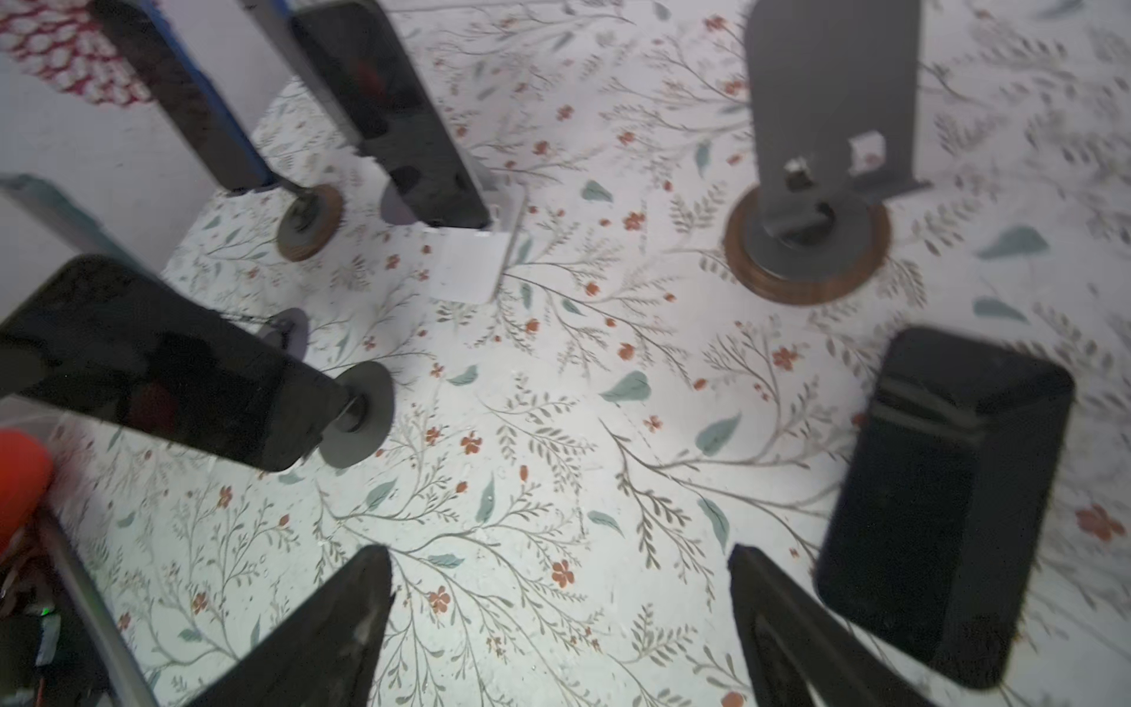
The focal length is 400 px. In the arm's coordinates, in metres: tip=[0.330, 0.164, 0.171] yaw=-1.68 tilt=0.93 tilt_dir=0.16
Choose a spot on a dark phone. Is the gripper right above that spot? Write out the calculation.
Dark phone: pixel (925, 561)
Spot straight below the gripper: (650, 545)
Offset right in the picture ≈ 0.126 m
Offset up in the picture ≈ -0.006 m
Picture right, in the arm's axes = (cos(yaw), sin(yaw)) = (cos(-1.68), sin(-1.68)) = (-0.109, -0.994)
Picture up, in the arm's axes = (-sin(yaw), cos(yaw)) = (0.994, -0.109)
Move = offset right * picture right + offset up * picture up = 0.126 * (-0.109, -0.994) + (-0.006) * (0.994, -0.109) = (-0.020, -0.125) m
New position = tip + move = (0.330, 0.164) + (-0.020, -0.125) = (0.310, 0.039) m
Length of the move = sqrt((-0.020)^2 + (-0.125)^2) = 0.127 m
Lined up (within 0.02 m)? 0.127 >= 0.02, so no
